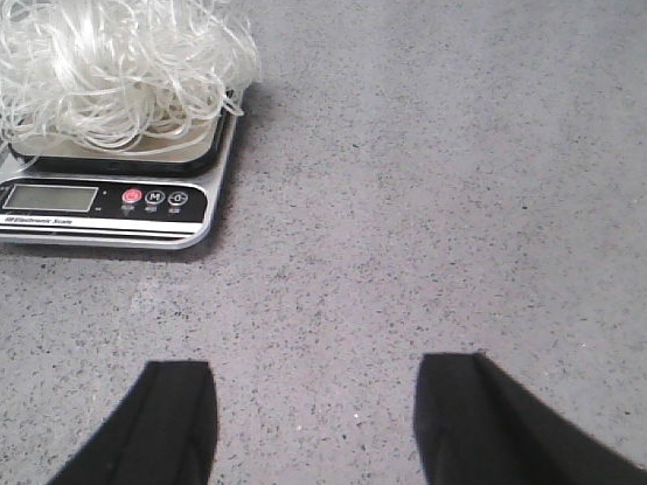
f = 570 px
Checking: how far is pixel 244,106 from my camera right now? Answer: Around 0.462m.
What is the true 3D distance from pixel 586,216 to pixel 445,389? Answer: About 0.324m, straight-line.
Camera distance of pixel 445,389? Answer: Close to 0.100m.
